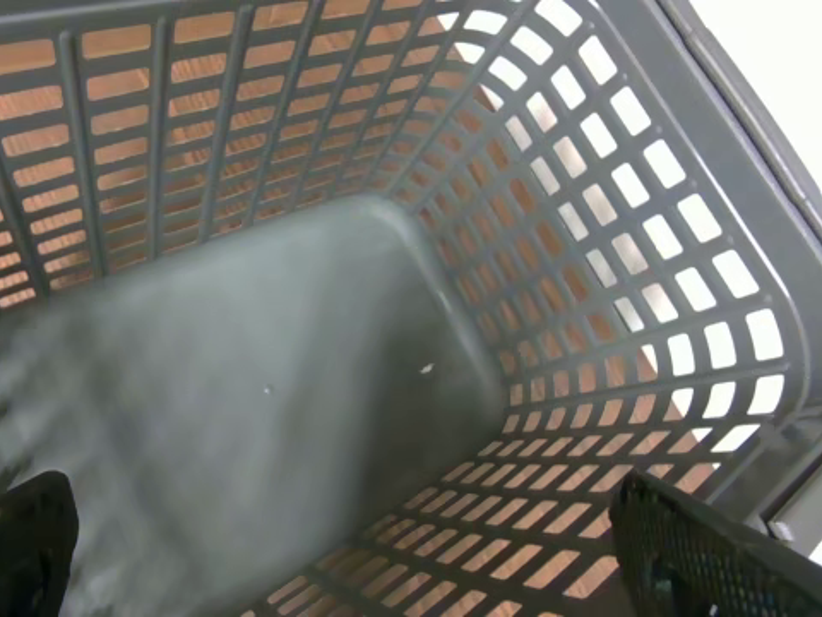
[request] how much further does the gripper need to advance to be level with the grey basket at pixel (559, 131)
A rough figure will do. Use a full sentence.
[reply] The forward distance from the fingertips along the gripper's pointing direction to the grey basket at pixel (559, 131) is 28 centimeters.
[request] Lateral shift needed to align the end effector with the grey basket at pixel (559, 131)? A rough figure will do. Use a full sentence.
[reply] The side-to-side move that centers the gripper on the grey basket at pixel (559, 131) is 14 centimeters to the right.
